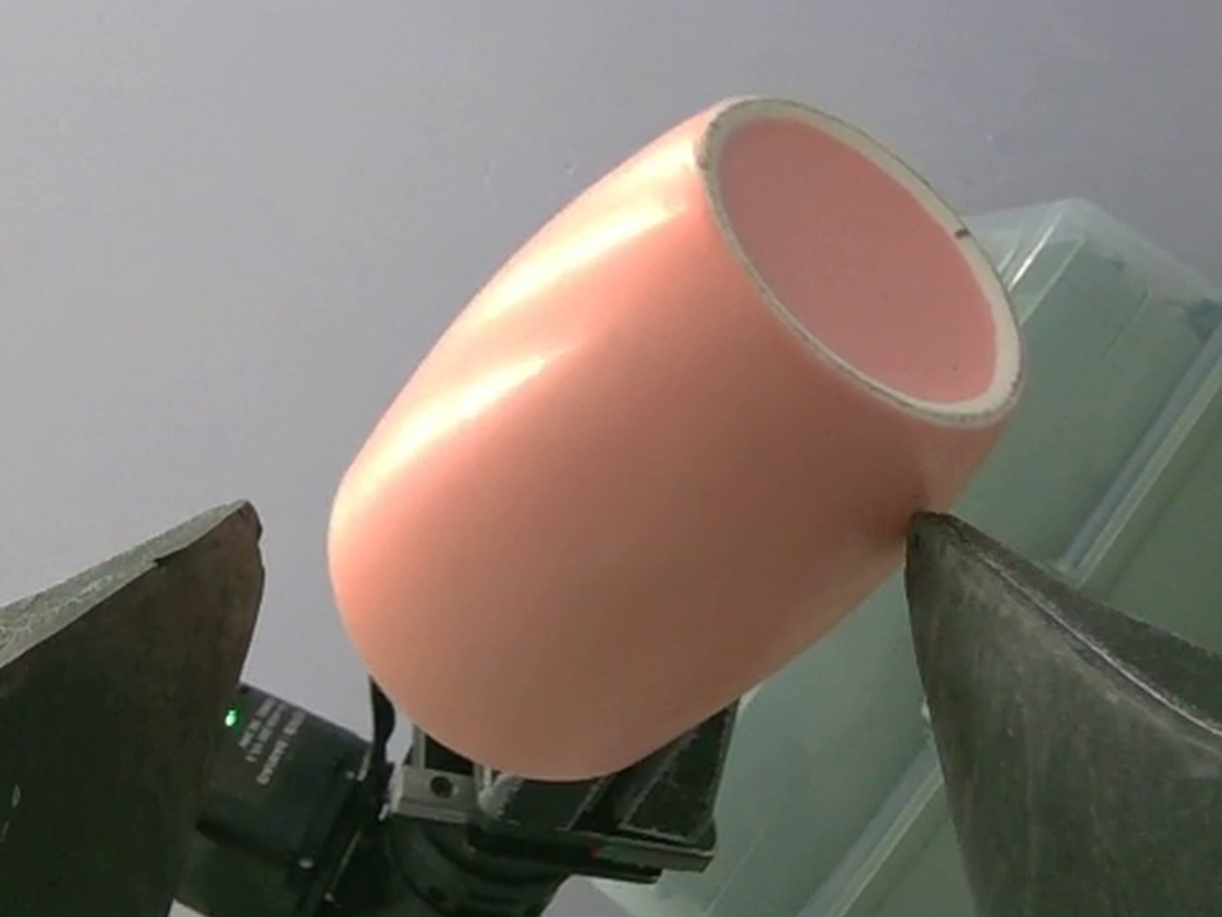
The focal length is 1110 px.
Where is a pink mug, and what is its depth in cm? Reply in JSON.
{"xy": [716, 385], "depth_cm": 13.3}
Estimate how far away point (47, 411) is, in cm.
67.9
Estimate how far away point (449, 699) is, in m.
0.177
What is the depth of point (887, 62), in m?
0.706
